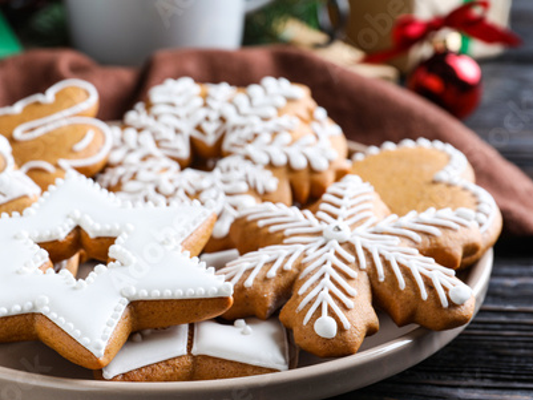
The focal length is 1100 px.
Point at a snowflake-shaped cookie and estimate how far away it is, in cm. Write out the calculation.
Location: (347, 269)
Endpoints: (222, 269), (453, 271)
Size in pixels = sqrt((453 - 222)^2 + (271 - 269)^2) = 231 px
Physical size: about 7.5 cm
Distance = focal length * physical size / size in pixels = 1100 * 7.5 / 231 = 35.7 cm
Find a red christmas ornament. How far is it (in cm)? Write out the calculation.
Location: (448, 81)
Endpoints: (415, 68), (480, 95)
Size in pixels = sqrt((480 - 415)^2 + (95 - 68)^2) = 70 px
Physical size: about 3.4 cm
Distance = focal length * physical size / size in pixels = 1100 * 3.4 / 70 = 53.4 cm
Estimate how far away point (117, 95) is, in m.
0.512
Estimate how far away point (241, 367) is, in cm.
34.2
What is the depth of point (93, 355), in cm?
32.9
